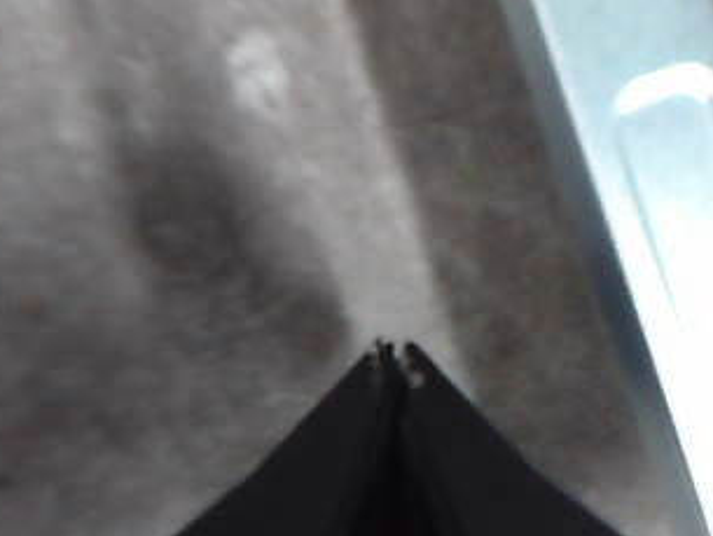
Query: Is the camera more than 6 cm away from the spot at x=354, y=5? (yes/no)
Result: yes
Query: Along the viewing direction, how far away is the spot at x=118, y=314? Tell me briefly.
Result: 13.6 cm, roughly.
Query: How much further from the lens than the spot at x=578, y=115 is the spot at x=295, y=406? Tell me briefly.
Result: 2.8 cm, approximately.
Query: In terms of distance to the camera, which is greater: the spot at x=672, y=165 or the spot at x=356, y=268? Tell me briefly.
Result: The spot at x=356, y=268 is more distant.
Query: Tell me the distance from the camera to the spot at x=510, y=200. Tell me briefly.
Result: Looks like 16.8 cm.
Query: distance from the spot at x=672, y=165 to the spot at x=578, y=115? Tell me briefly.
Result: roughly 1.5 cm
